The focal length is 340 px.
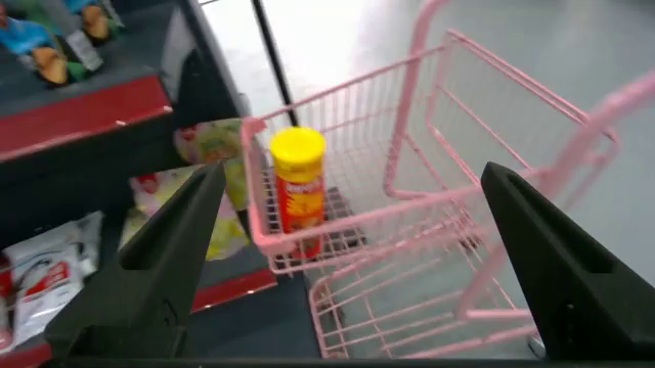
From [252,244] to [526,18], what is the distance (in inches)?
103.18

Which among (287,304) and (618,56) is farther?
(618,56)

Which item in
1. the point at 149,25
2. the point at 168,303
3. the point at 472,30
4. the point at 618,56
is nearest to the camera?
the point at 168,303

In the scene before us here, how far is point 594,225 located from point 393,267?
0.742 metres

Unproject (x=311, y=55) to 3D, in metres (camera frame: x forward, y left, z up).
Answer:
(2.256, 0.088, 0.864)

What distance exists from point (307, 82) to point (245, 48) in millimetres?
575

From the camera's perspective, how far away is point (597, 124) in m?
0.364

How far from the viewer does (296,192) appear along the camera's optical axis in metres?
0.443

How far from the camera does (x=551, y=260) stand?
0.282 ft

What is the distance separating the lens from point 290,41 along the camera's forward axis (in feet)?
7.926

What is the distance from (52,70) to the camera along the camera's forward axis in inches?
14.06

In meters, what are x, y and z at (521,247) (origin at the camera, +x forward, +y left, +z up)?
(0.101, -0.059, -0.019)

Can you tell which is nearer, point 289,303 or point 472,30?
point 289,303

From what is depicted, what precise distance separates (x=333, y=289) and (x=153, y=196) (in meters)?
0.676

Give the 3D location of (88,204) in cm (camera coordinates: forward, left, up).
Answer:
(81.3, 56.5, -4.7)

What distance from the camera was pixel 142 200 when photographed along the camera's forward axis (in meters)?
0.627

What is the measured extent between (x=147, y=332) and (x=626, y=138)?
6.199 feet

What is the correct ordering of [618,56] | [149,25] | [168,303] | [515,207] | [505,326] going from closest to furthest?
[168,303]
[515,207]
[149,25]
[505,326]
[618,56]

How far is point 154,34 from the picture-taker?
459mm

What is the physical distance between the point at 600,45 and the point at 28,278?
2808 millimetres

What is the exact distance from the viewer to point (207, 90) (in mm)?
707

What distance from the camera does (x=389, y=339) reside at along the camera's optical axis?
3.238ft
